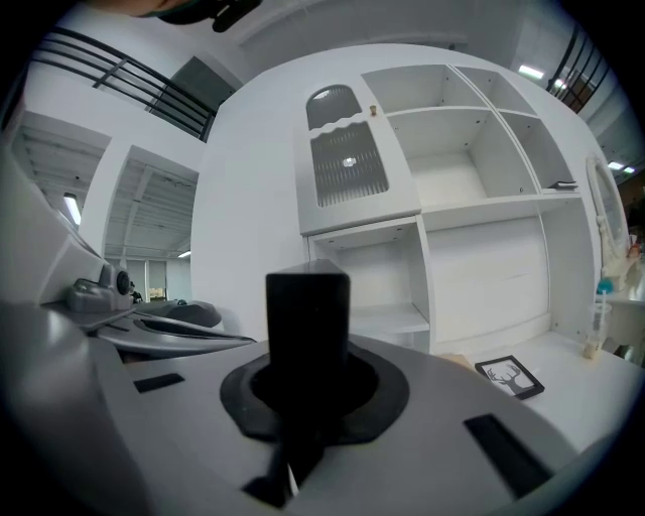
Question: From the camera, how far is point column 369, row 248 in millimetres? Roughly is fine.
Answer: around 576 millimeters

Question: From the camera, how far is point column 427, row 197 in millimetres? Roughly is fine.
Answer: around 507 millimeters

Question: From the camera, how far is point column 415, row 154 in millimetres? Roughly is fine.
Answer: around 501 millimeters

